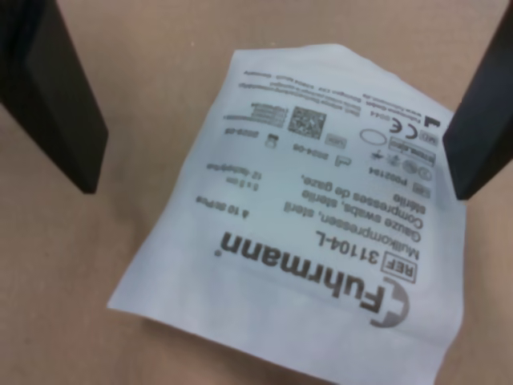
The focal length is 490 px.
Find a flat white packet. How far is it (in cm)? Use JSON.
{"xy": [313, 233], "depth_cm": 11.0}
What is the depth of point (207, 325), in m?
0.11
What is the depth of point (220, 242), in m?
0.11
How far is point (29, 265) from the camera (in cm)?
12.4
